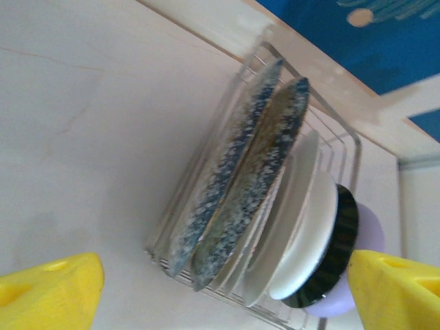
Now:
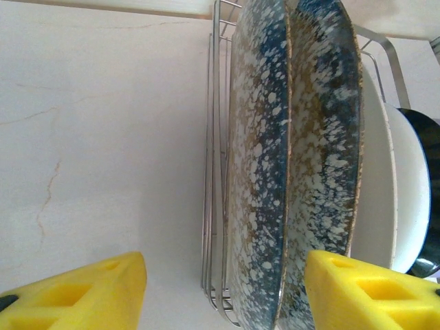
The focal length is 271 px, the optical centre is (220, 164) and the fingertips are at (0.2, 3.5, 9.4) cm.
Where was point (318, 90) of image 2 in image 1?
[276, 132]
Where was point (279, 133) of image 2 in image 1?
[245, 139]
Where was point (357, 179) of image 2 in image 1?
[273, 181]
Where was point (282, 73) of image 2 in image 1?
[259, 113]
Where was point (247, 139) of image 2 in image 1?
[228, 138]
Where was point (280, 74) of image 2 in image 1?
[258, 113]
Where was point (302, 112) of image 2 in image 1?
[263, 140]
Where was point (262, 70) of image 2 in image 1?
[251, 107]
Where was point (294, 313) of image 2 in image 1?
[209, 258]
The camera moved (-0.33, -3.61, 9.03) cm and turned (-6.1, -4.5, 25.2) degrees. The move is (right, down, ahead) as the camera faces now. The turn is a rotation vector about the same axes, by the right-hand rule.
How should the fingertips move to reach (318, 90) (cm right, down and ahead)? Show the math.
In image 1: (276, 132)
Lens distortion: small
Without the rotation = (276, 132) rotated by (6.1, 4.5, -25.2) degrees = (273, 76)
Shift in x = 273 - 318 = -45 px
Pixels from centre = 273 - 220 = 53 px
Depth = (focal length · move right - pixels from centre · move ahead) / shift = (271 · (-0.33) - 53 · 9.03) / (-45) = (-89.43 - 478.59) / (-45) = -568.02 / (-45) = 12.6 cm
Right of the camera = (x - centre x) · depth / focal length = (318 - 220) · 12.6 / 271 = 4.6 cm
Down from the camera = (y - centre y) · depth / focal length = (90 - 164) · 12.6 / 271 = -3.4 cm
From the fingertips = (right, down, depth) - fingertips = (4.6, -3.4, 12.6) - (0.2, 3.5, 9.4) = (4.4, -6.9, 3.2) cm
Between the fingers? no
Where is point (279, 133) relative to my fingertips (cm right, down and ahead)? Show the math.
In image 1: (245, 139)
Lens distortion: small
Without the rotation = (245, 139) rotated by (6.1, 4.5, -25.2) degrees = (247, 97)
Shift in y = 97 - 133 = -36 px
Pixels from centre = 97 - 164 = -67 px
Depth = (focal length · move down - pixels from centre · move ahead) / shift = (271 · (-3.61) - (-67) · 9.03) / (-36) = (-978.31 - (-605.01)) / (-36) = -373.3 / (-36) = 10.4 cm
Right of the camera = (x - centre x) · depth / focal length = (279 - 220) · 10.4 / 271 = 2.3 cm
Down from the camera = (y - centre y) · depth / focal length = (133 - 164) · 10.4 / 271 = -1.2 cm
From the fingertips = (right, down, depth) - fingertips = (2.3, -1.2, 10.4) - (0.2, 3.5, 9.4) = (2.1, -4.7, 1.0) cm
Between the fingers? no
